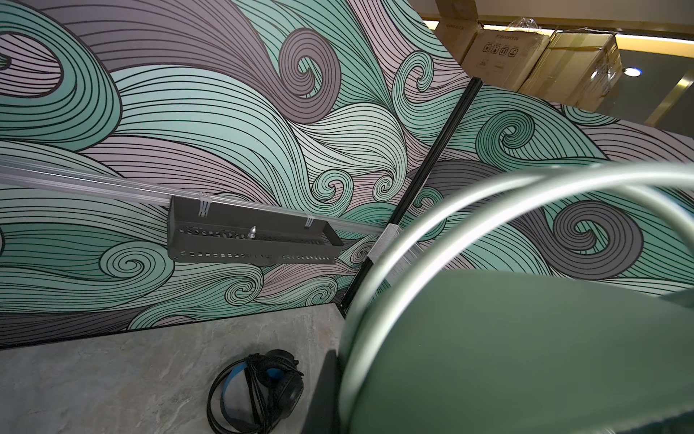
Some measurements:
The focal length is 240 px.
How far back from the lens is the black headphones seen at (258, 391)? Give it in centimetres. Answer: From the lens, the black headphones seen at (258, 391) is about 61.5 cm away.
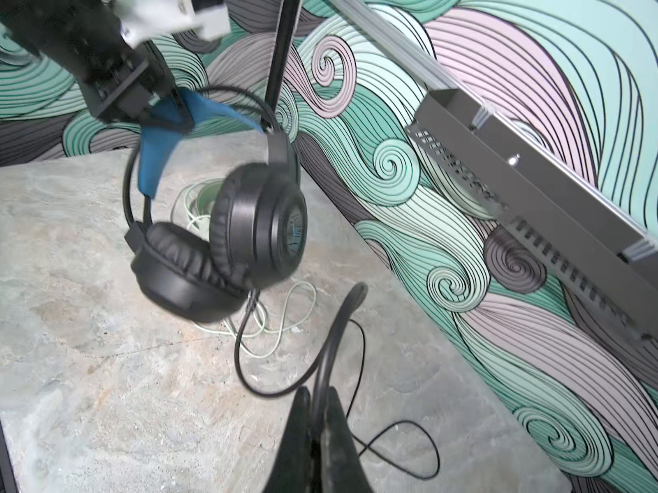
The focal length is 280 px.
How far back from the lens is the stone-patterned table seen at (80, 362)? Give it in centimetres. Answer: From the lens, the stone-patterned table seen at (80, 362) is about 39.3 cm away.
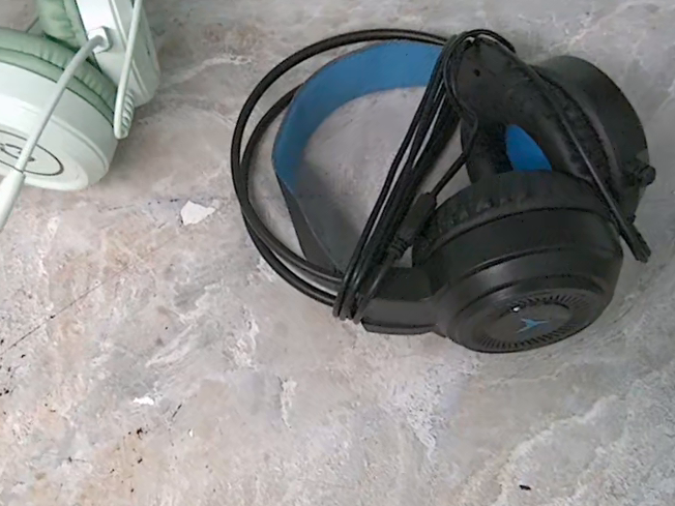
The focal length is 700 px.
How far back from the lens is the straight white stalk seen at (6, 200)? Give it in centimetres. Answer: From the lens, the straight white stalk seen at (6, 200) is about 36.8 cm away.
